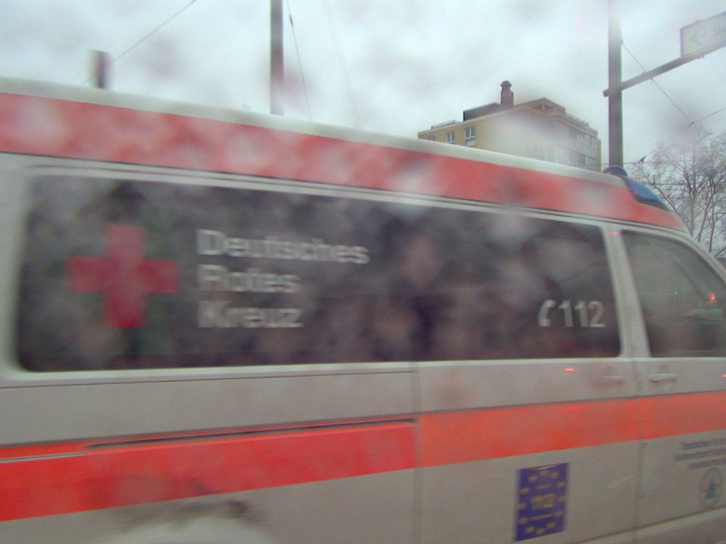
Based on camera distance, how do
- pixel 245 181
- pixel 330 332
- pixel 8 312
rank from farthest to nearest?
1. pixel 330 332
2. pixel 245 181
3. pixel 8 312

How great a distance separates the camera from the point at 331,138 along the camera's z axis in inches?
86.1

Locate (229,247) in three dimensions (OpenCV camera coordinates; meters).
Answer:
(-0.39, -0.07, 1.73)

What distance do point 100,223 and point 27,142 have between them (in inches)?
13.1

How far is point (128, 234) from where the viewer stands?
1.70 m

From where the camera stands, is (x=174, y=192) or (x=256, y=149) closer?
(x=174, y=192)

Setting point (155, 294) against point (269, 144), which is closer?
point (155, 294)

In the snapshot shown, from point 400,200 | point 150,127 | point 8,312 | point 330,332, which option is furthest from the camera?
point 400,200

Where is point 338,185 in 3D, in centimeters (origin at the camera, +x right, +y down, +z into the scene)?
(-9, -30, 218)

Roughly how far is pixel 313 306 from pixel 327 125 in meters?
0.64

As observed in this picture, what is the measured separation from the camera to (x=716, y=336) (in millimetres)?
3065

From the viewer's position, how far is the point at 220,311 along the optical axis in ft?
5.56

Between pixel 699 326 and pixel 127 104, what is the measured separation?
279cm

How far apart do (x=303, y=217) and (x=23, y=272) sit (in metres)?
0.84

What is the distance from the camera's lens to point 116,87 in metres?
1.85

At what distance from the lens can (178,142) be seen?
6.16ft

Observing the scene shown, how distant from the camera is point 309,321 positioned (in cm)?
201

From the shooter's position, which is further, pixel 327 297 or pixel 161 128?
pixel 327 297

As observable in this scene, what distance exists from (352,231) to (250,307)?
1.93 feet

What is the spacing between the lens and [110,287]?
156cm

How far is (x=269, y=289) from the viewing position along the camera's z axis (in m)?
1.86

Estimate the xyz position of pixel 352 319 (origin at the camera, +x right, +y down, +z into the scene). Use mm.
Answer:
(-40, 160, 2115)

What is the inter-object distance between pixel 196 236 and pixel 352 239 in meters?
0.47
